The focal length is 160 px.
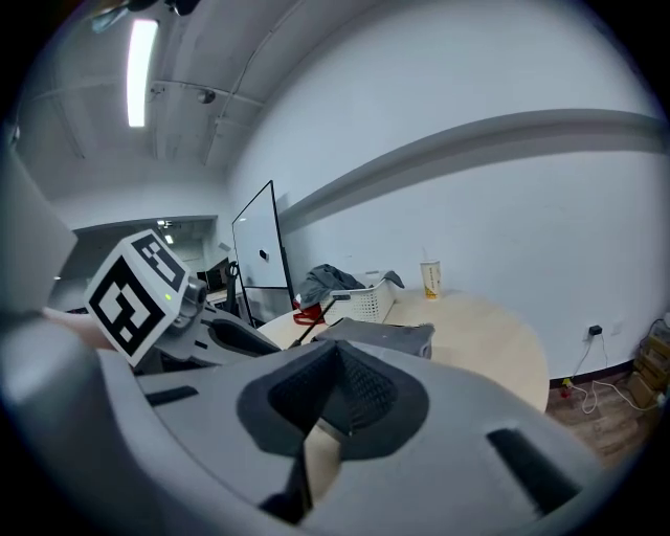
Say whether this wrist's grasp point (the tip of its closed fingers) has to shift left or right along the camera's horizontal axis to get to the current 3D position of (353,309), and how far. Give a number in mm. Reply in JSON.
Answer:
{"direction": "right", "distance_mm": 65}

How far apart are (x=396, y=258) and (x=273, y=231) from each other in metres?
0.948

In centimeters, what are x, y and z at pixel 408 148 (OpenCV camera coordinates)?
(36.5, -58.6, 64.7)

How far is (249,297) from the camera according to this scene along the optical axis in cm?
271.2

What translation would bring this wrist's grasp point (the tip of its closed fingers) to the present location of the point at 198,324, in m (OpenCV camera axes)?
(-0.127, 0.005, 0.014)

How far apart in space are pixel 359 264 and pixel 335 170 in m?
0.645

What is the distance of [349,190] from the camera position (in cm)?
104.6

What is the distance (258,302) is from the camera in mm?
2451

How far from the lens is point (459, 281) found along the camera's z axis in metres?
0.695

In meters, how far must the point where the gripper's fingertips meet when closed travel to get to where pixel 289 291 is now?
1.153

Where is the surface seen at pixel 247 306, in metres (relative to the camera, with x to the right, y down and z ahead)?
(-1.253, 0.587, 2.039)

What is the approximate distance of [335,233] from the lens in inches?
46.91

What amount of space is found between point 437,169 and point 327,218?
82.3 cm

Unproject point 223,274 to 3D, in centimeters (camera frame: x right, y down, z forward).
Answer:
(-282.1, 25.0, 348.5)

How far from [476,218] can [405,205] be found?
379mm

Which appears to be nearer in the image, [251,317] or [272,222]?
[272,222]

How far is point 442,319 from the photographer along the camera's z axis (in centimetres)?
43.5

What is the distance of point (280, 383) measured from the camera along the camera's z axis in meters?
0.059

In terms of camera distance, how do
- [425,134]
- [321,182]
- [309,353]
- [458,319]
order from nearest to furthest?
[309,353], [458,319], [425,134], [321,182]

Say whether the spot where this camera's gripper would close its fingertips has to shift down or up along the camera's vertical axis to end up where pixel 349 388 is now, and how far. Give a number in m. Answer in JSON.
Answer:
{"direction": "down", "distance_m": 0.023}

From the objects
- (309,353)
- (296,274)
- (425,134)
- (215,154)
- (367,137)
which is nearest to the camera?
(309,353)

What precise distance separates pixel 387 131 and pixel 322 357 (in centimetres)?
98.8

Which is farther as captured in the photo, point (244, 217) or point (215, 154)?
point (215, 154)

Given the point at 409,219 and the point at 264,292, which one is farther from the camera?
the point at 264,292

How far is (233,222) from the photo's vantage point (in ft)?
6.211

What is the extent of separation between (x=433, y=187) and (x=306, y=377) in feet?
3.099

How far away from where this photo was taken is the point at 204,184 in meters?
2.246
